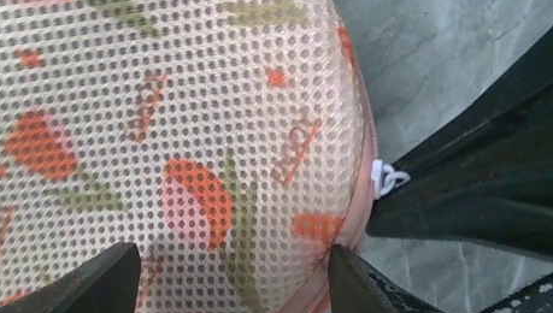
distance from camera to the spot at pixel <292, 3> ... 5.2in.
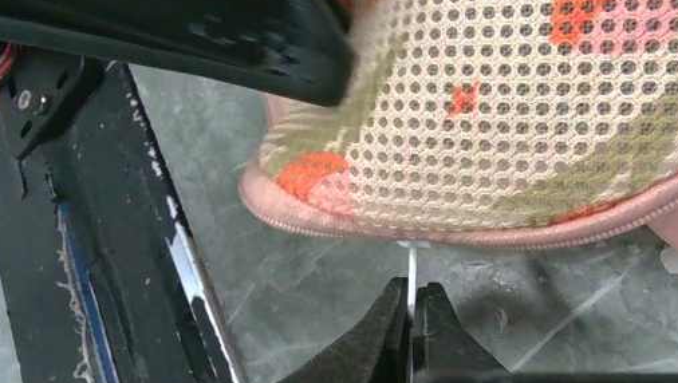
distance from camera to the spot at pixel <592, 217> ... 3.8in.
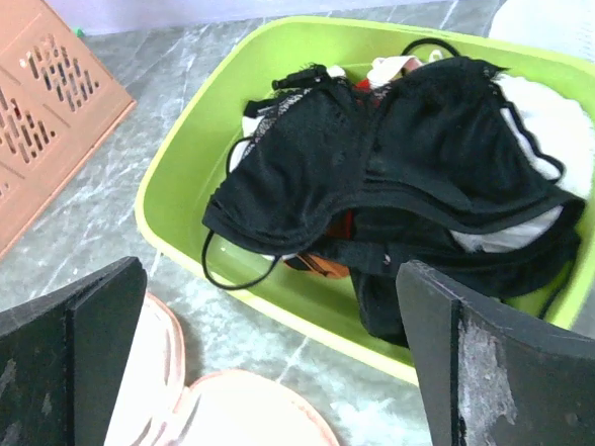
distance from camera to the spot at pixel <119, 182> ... 20.6in.
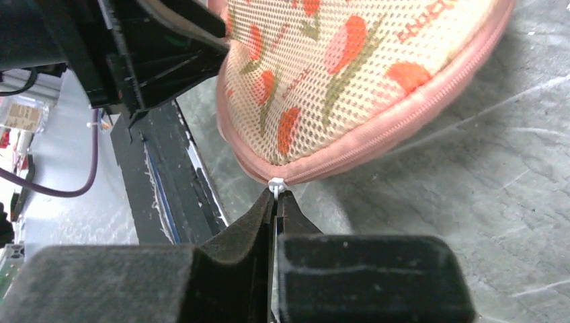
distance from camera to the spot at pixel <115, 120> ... 15.5in.
